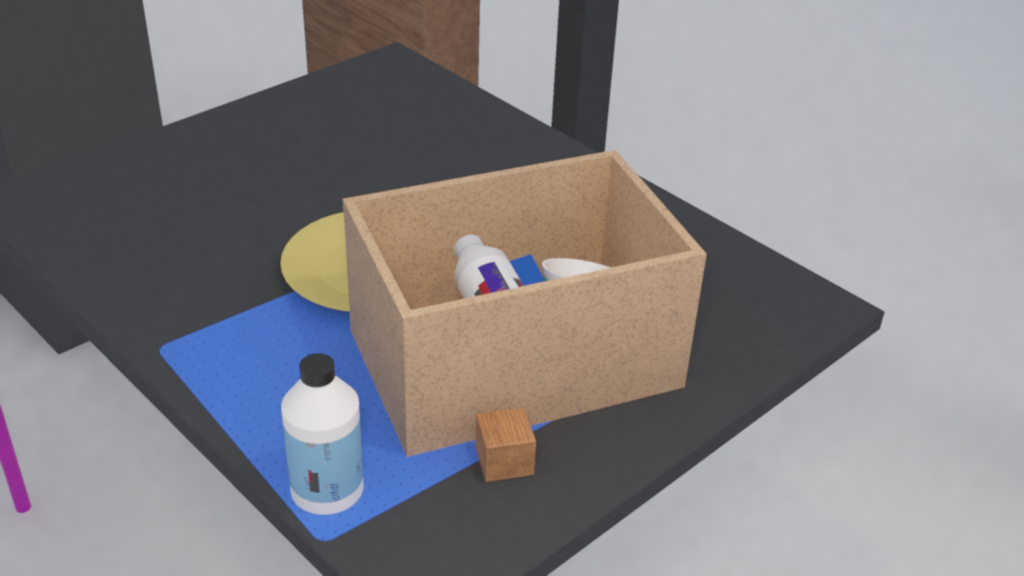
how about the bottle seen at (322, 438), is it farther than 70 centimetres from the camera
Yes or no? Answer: Yes
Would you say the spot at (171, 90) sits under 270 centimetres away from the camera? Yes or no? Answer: No
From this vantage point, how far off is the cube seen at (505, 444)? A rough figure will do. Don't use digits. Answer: One hundred eleven centimetres
